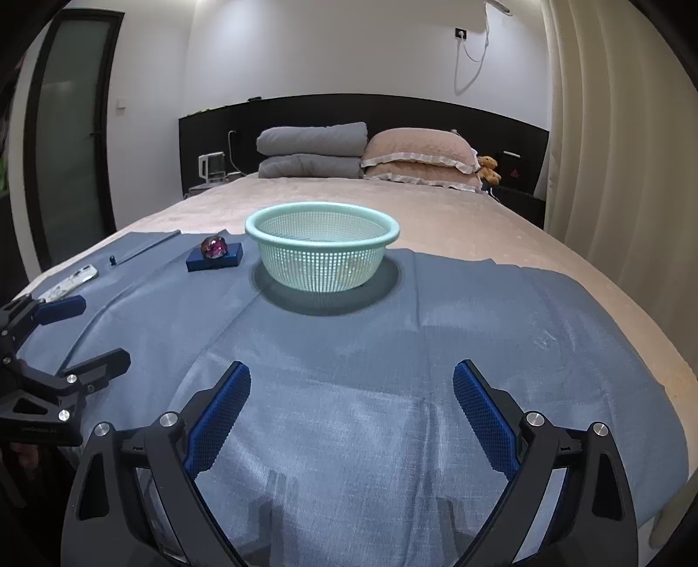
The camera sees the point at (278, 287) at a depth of 34cm.
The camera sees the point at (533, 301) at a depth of 32cm.
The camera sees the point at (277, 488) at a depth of 13cm.
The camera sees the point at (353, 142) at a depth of 130cm.
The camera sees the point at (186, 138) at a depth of 174cm.
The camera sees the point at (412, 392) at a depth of 21cm.
